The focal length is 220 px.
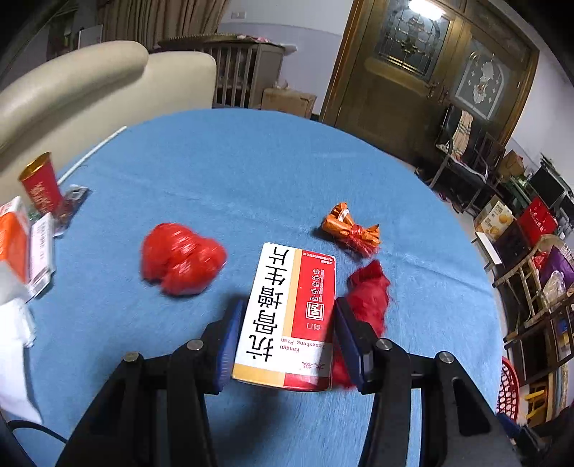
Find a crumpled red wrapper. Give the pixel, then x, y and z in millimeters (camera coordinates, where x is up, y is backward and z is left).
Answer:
[370, 287], at (-36, -178, -73)

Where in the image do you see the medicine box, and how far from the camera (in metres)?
(291, 313), 0.109 metres

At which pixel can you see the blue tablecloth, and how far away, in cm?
(251, 172), 31.1 cm

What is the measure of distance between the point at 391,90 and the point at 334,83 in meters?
0.618

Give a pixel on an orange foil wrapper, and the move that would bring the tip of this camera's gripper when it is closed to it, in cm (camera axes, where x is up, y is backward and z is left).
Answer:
[350,230], offset (5.2, -10.4, -7.1)

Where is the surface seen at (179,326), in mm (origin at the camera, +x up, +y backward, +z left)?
(-66, -159, 88)

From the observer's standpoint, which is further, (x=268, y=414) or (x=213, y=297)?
(x=213, y=297)

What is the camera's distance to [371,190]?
347mm

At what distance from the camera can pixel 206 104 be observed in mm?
660

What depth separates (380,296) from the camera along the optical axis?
174 mm

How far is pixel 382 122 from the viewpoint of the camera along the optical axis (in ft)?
6.606

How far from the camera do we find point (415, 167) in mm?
2180

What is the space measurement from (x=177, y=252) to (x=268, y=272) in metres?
0.082

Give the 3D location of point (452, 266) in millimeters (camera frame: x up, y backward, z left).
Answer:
(-30, -272, -261)

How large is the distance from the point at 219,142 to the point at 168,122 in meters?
0.193

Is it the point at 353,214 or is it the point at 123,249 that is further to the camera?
the point at 353,214

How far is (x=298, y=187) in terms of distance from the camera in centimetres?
30.7

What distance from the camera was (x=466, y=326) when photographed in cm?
20.5

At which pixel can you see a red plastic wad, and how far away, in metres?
[181,262], 0.154 metres

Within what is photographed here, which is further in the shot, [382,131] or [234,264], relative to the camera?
[382,131]

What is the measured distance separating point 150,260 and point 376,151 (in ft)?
1.749

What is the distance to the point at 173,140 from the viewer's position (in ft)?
1.132
